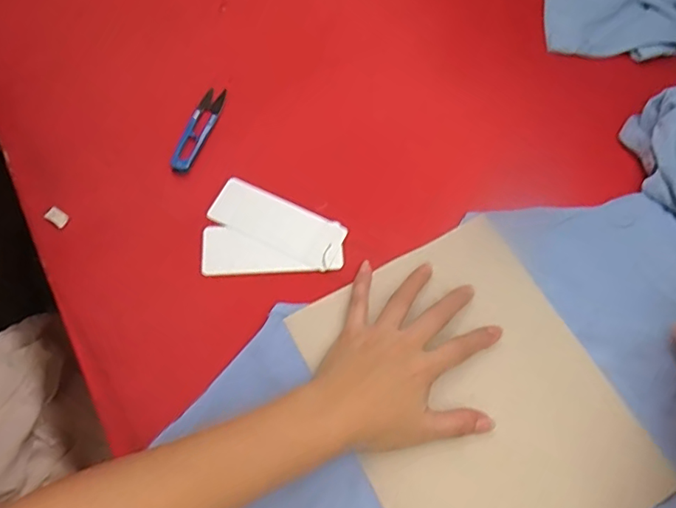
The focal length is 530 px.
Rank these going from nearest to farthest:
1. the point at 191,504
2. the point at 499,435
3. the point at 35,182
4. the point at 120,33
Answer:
the point at 191,504, the point at 499,435, the point at 35,182, the point at 120,33

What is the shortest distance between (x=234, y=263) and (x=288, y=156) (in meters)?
0.12

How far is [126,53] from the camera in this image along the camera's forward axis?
1.707 feet

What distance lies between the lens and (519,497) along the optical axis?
386 mm

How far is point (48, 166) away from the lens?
1.571 feet

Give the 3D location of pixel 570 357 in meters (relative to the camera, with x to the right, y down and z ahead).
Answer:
(0.188, 0.084, 0.431)

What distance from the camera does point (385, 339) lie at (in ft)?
1.33

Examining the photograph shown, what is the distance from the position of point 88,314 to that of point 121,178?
124mm

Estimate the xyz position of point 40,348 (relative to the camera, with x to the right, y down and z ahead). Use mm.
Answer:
(-325, 103, 584)

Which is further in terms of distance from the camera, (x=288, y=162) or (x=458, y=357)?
(x=288, y=162)

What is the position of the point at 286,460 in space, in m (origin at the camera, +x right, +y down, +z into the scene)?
(-0.033, 0.133, 0.343)

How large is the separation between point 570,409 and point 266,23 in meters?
0.48

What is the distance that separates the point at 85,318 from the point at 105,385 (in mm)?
60

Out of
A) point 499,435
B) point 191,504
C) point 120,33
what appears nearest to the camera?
point 191,504

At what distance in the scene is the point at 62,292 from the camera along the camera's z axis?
452 millimetres

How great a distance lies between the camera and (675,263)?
46.4 cm

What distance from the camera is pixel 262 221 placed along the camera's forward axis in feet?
1.56

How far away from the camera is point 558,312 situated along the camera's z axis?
1.482 feet

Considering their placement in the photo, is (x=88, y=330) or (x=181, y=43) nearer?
(x=88, y=330)

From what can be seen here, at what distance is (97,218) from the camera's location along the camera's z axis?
18.54 inches

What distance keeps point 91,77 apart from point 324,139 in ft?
0.74

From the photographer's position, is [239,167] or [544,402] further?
[239,167]

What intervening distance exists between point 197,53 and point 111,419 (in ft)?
1.18
